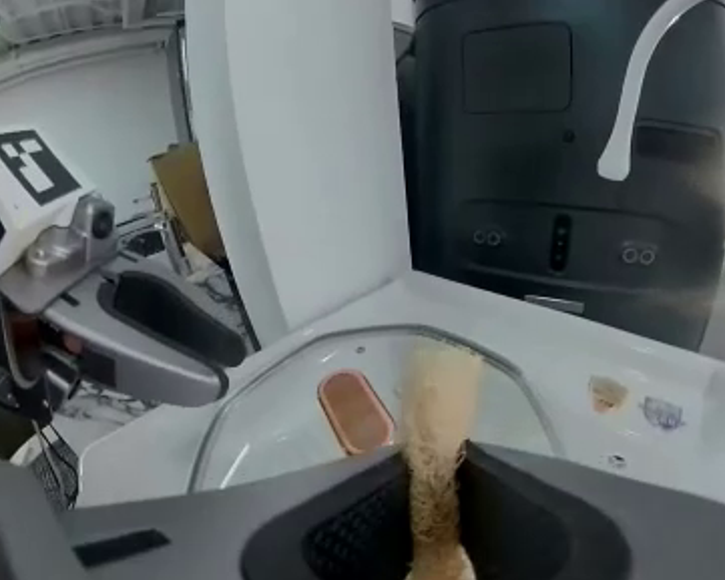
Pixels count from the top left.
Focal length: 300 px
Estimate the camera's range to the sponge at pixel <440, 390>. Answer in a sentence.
The sponge at pixel <440, 390> sits about 9.1 centimeters away.
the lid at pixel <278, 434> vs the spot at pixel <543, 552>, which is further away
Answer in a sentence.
The more distant is the lid at pixel <278, 434>.
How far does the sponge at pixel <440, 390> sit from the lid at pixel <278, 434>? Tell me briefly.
Roughly 26.6 centimeters.
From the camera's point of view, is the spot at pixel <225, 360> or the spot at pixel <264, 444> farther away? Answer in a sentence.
The spot at pixel <264, 444> sits farther back.
